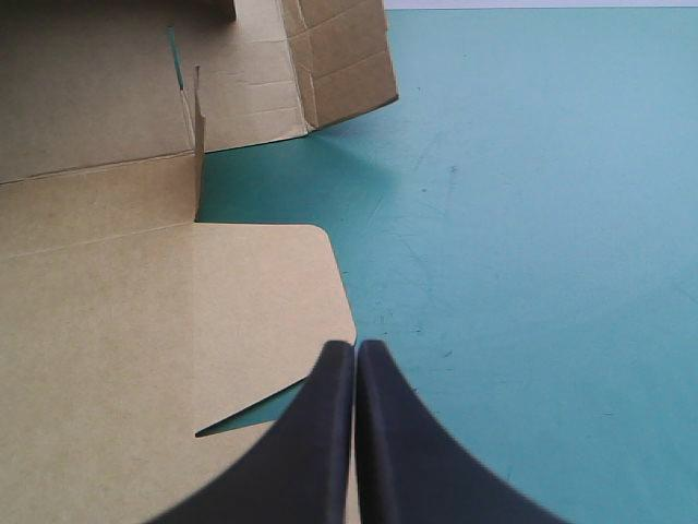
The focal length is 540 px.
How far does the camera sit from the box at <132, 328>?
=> 33.7 centimetres.
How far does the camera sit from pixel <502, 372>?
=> 30.4 centimetres.
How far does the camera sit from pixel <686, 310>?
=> 32.9 centimetres.
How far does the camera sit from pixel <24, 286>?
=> 36.5 centimetres.
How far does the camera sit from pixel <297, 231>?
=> 39.5 centimetres.
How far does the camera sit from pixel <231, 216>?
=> 41.3 centimetres.
